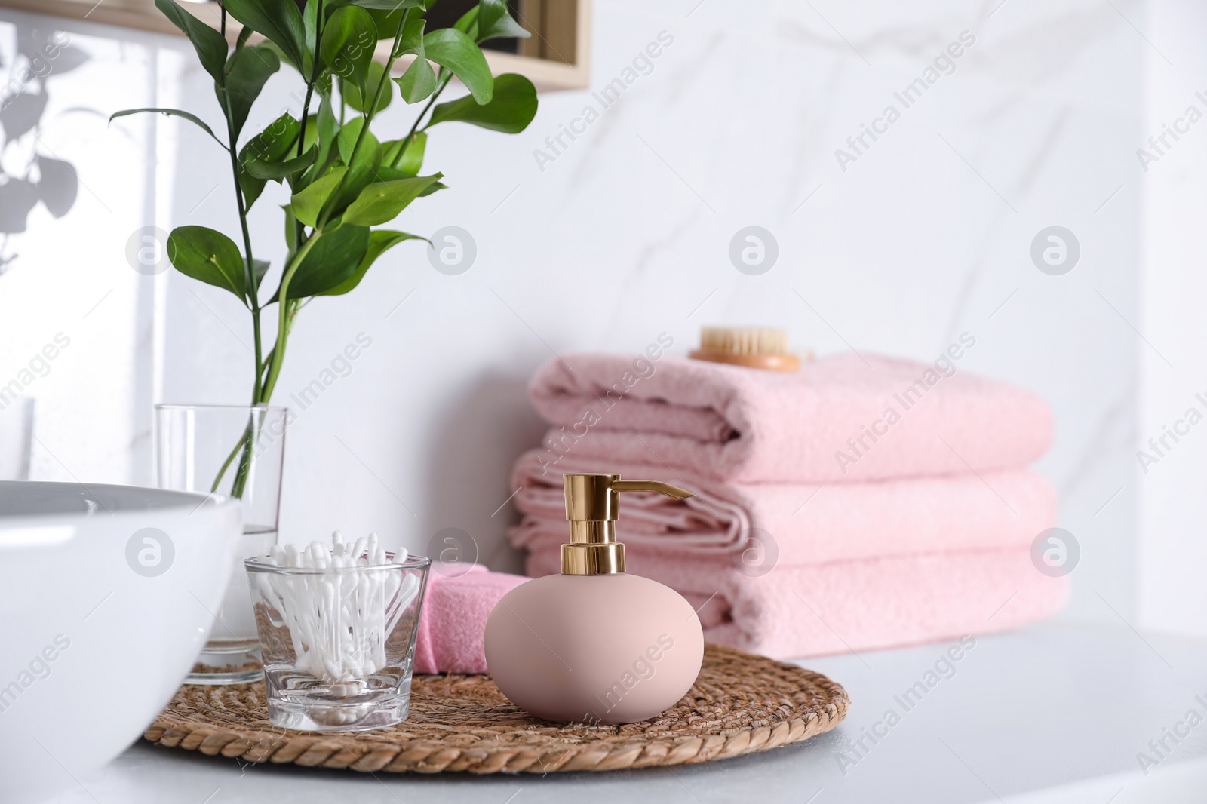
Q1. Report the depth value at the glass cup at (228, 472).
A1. About 98.9 cm

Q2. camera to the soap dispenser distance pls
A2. About 84.7 cm

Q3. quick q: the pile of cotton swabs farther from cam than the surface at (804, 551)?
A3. No

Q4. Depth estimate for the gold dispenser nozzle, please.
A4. About 87.8 cm

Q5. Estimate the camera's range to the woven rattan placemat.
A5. About 83.7 cm

